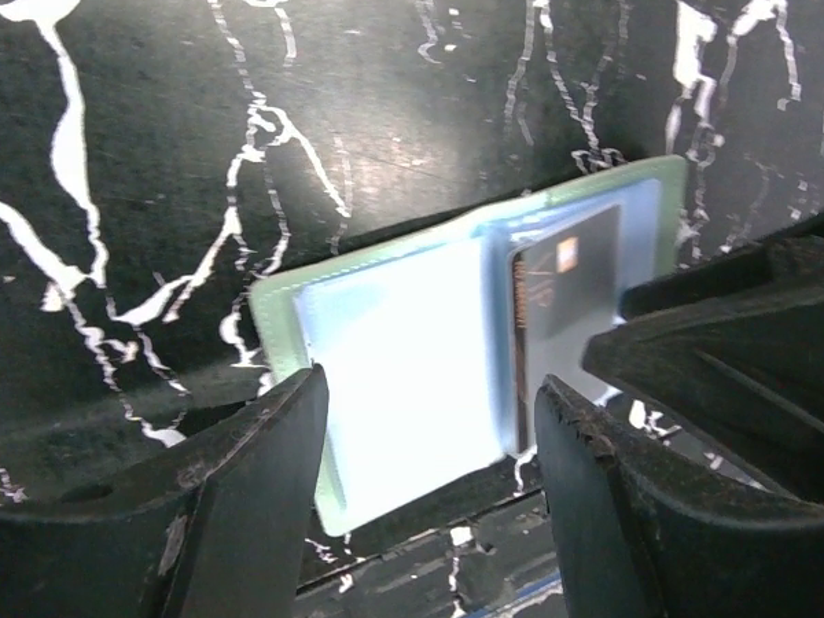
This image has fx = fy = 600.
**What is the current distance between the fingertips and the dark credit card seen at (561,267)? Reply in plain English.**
From the end effector fingertips to the dark credit card seen at (561,267) it is 3 in.

